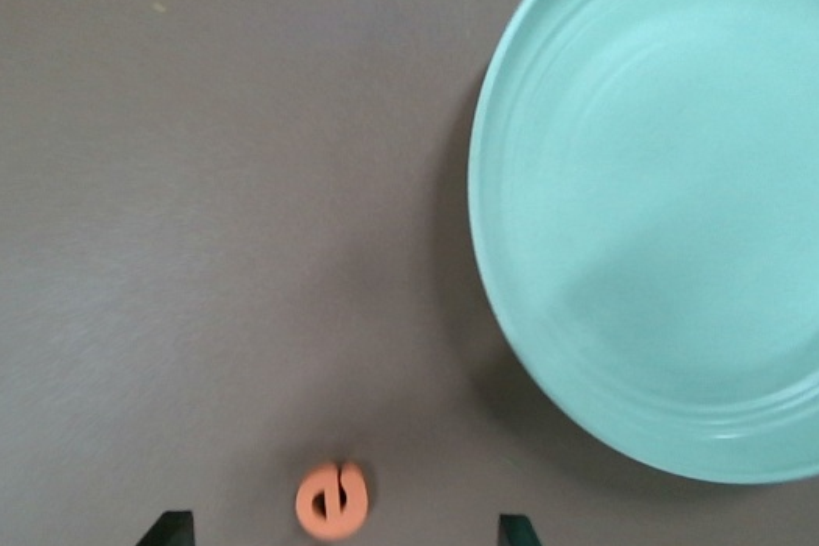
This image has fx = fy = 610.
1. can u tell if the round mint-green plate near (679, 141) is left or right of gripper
right
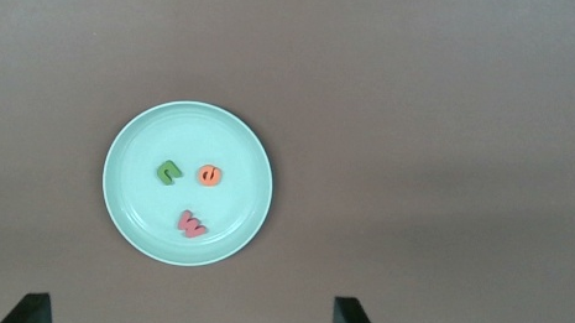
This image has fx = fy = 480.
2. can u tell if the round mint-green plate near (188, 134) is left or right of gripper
left
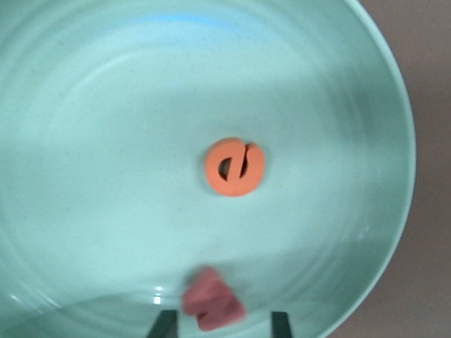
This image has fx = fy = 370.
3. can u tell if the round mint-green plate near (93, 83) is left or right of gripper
left
